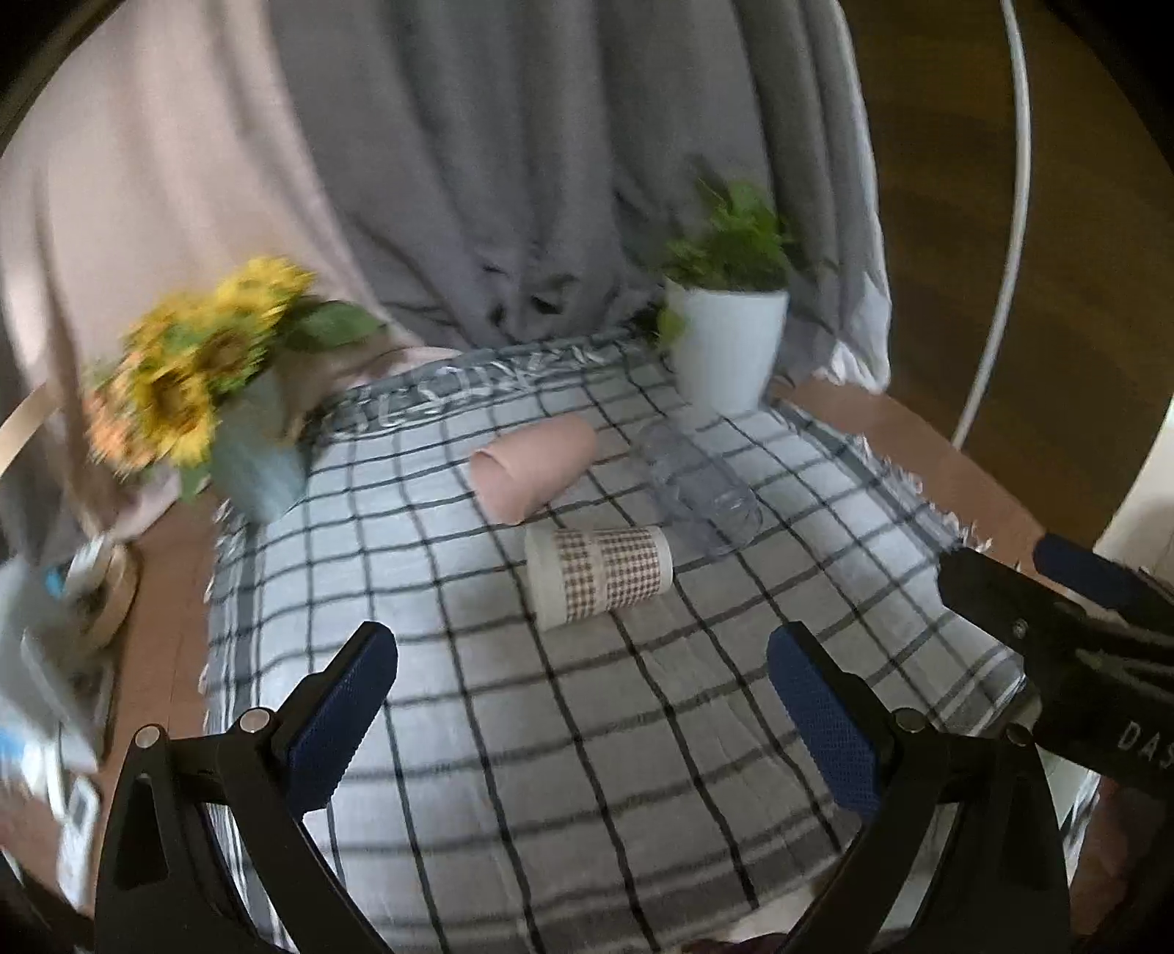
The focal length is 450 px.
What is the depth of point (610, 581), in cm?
29.0
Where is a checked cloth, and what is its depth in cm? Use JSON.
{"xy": [558, 771], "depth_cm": 23.8}
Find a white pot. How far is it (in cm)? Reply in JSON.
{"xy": [727, 346], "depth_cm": 44.5}
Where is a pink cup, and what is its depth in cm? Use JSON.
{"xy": [533, 470], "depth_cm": 36.9}
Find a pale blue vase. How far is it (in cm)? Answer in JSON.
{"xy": [257, 456], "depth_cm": 37.2}
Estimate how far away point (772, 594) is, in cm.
32.3
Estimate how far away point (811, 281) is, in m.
0.471
